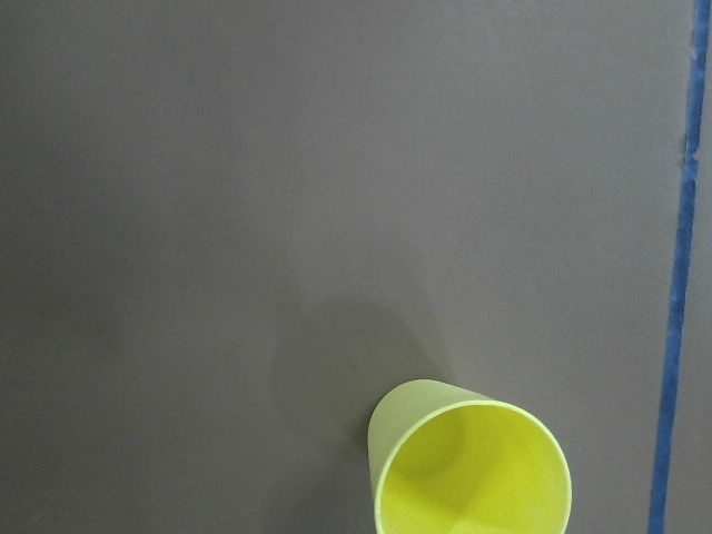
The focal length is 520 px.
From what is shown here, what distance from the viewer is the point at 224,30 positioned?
25.4cm

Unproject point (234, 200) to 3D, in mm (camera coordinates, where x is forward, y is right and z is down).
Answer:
(257, -61, -34)

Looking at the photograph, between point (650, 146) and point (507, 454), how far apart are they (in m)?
0.189

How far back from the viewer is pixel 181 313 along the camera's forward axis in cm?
25.4

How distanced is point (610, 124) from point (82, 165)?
0.904ft

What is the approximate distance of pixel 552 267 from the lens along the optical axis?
282 millimetres

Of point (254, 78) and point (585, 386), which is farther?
point (585, 386)

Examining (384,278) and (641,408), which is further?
(641,408)

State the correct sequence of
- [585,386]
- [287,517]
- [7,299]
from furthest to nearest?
[585,386]
[287,517]
[7,299]

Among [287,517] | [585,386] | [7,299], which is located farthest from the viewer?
[585,386]

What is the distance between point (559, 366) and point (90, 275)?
24.6 cm

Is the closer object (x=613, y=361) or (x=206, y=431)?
(x=206, y=431)

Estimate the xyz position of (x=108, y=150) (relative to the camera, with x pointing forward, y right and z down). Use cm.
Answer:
(24.8, -11.9, -5.7)

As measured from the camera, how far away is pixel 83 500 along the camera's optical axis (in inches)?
9.78

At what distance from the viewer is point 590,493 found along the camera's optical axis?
28.7cm

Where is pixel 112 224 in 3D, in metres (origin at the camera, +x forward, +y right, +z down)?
(0.249, -0.117, -0.022)

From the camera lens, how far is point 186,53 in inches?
9.92

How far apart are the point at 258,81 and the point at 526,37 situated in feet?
0.475

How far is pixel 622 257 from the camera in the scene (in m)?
0.288

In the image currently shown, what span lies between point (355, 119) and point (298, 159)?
0.036 m

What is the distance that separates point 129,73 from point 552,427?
285 millimetres

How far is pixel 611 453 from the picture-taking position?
28.8 centimetres

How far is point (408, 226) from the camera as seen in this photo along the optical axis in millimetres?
270
